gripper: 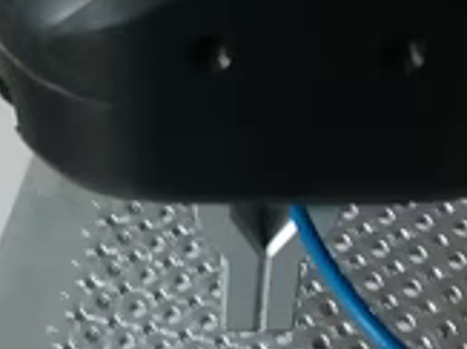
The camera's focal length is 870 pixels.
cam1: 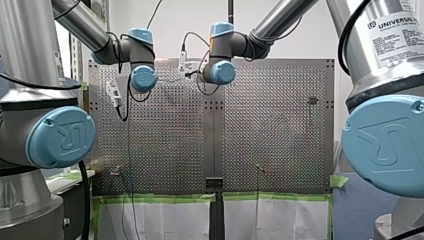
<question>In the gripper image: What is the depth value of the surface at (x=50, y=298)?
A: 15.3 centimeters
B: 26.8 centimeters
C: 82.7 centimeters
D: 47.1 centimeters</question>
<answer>D</answer>
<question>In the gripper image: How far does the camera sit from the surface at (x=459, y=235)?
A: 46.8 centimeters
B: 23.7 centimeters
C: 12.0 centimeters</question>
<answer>A</answer>
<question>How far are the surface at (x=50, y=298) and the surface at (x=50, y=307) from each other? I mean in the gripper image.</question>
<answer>0.5 centimeters</answer>
